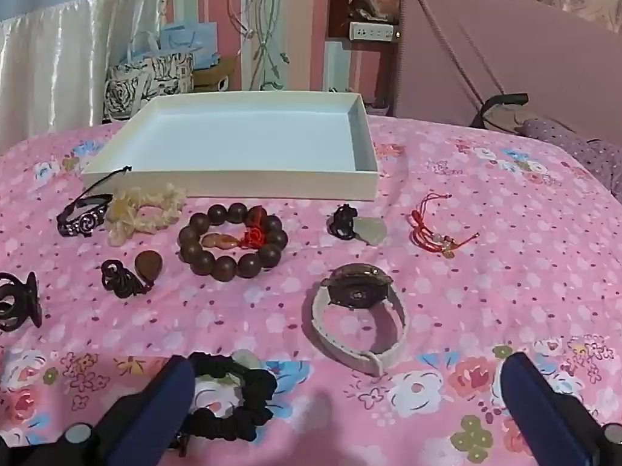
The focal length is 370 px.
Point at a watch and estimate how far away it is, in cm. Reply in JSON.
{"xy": [352, 287], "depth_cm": 25.9}
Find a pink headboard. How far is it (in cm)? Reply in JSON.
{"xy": [473, 42], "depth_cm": 103.8}
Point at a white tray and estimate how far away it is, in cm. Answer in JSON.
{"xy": [272, 143], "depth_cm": 46.1}
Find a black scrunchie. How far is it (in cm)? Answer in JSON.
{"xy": [259, 385], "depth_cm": 20.0}
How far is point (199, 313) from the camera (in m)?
0.25
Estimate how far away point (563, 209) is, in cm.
39.4
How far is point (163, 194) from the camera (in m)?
0.34
